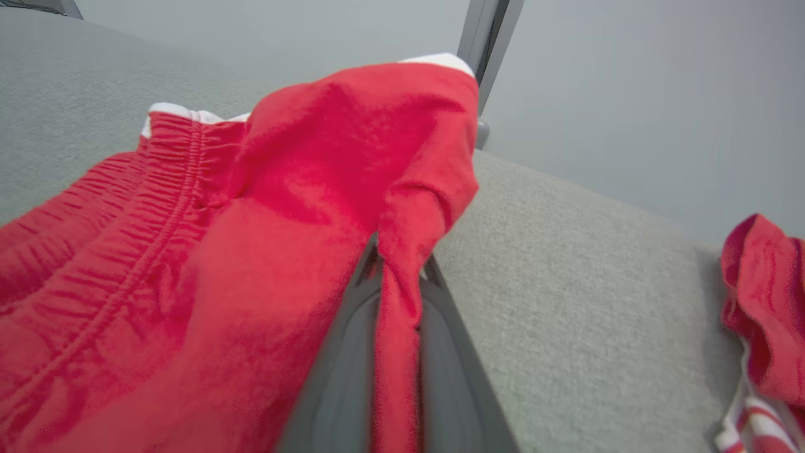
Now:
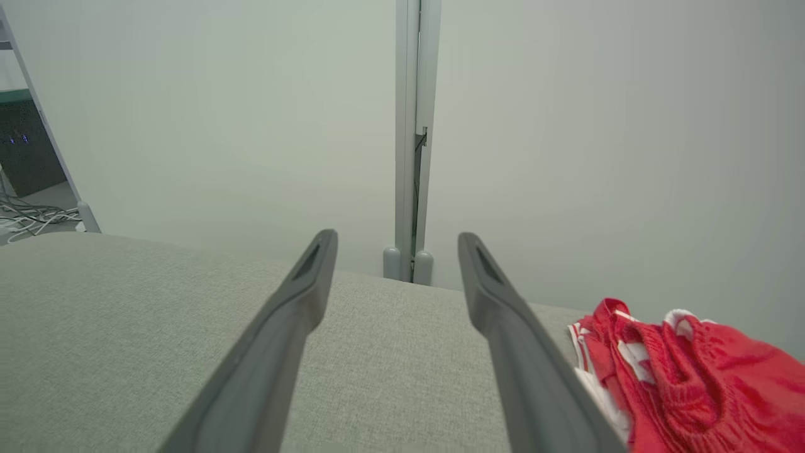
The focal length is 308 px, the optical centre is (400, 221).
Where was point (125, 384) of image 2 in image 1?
[6, 208]
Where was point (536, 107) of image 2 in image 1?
out of view
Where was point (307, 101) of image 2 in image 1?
out of view
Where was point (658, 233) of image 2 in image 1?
out of view
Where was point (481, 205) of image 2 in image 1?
[585, 64]
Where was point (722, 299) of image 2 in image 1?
out of view
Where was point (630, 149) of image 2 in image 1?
out of view
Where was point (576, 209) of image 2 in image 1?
[720, 97]
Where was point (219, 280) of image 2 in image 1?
[194, 85]
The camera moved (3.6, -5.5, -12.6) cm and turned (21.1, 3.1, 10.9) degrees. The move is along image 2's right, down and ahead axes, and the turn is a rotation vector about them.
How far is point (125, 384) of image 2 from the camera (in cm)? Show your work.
In image 1: (6, 208)
Lens distortion: too large to triangulate
Depth ≈ 23.5 cm
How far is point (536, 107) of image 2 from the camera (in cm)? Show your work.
In image 1: out of view, so can't triangulate
Depth ≈ 49.5 cm
